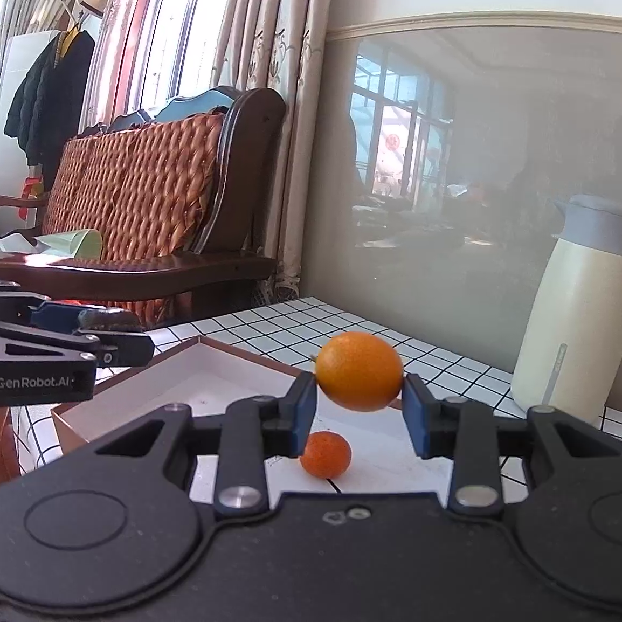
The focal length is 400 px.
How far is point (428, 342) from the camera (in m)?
0.683
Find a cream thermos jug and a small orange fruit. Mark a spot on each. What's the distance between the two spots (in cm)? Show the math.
Cream thermos jug: at (578, 329), depth ≈ 40.0 cm
Small orange fruit: at (359, 370), depth ≈ 13.6 cm
Difference in the image plane ≈ 24.3 cm
Depth difference = 40.0 - 13.6 = 26.4 cm
Total distance = √(difference in the image plane² + depth difference²) = √(24.3² + 26.4²) = 35.9 cm
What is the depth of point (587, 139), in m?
0.484
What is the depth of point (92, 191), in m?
1.114
